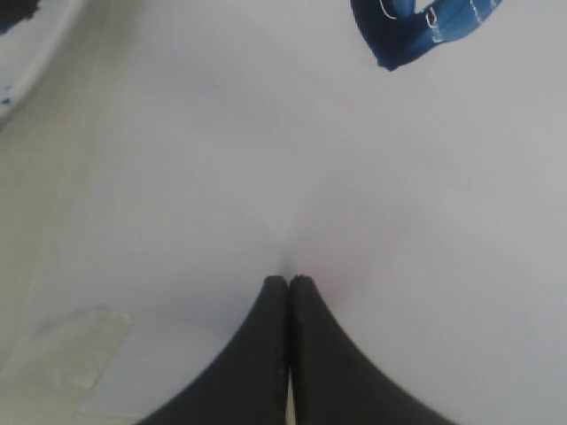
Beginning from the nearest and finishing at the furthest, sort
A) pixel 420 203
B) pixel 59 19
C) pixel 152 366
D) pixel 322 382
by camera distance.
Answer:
pixel 322 382
pixel 59 19
pixel 152 366
pixel 420 203

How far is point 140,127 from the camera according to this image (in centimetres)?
12.4

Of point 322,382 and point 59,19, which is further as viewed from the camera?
point 59,19

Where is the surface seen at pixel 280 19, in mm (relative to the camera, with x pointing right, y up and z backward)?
(-1, 54, -136)

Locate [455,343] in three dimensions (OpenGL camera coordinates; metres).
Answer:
(0.056, -0.049, -0.143)

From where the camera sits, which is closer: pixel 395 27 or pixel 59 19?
pixel 59 19

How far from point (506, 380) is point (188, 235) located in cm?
11.5

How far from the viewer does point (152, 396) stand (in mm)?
119

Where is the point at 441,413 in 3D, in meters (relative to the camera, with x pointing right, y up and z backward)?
(0.050, -0.070, -0.139)

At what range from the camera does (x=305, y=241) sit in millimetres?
133

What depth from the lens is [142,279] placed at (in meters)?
0.121

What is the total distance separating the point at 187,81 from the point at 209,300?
0.209ft

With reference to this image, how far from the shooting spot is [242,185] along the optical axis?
5.10 inches

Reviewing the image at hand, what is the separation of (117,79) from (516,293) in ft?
0.475

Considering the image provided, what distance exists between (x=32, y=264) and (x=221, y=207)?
5.1cm

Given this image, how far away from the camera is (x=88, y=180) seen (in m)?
0.120

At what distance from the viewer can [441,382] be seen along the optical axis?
0.460 ft

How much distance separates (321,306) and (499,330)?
0.272 feet

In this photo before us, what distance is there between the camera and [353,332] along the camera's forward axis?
0.134 metres

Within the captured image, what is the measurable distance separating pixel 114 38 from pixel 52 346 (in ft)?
0.280

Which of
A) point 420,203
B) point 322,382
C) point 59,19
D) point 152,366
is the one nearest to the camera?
point 322,382

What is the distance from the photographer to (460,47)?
152 millimetres

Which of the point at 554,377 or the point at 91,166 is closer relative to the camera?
the point at 91,166
